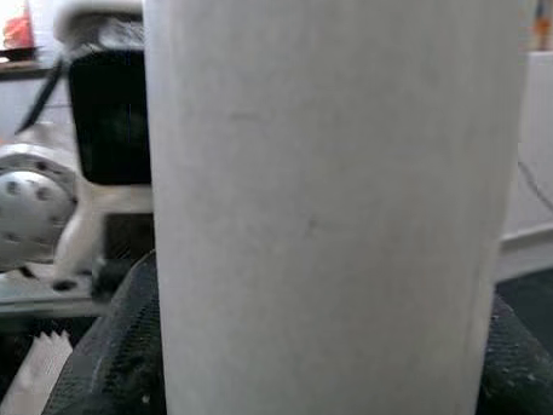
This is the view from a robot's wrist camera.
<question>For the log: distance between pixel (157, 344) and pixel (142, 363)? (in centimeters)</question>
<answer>0.3 cm</answer>
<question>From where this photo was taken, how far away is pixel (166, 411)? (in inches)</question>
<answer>2.4 in</answer>
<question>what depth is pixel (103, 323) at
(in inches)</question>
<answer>2.7 in</answer>
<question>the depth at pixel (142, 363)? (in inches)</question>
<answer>2.5 in</answer>
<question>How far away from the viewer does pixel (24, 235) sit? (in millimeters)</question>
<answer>199 mm</answer>
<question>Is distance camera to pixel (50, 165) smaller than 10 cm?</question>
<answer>nope</answer>
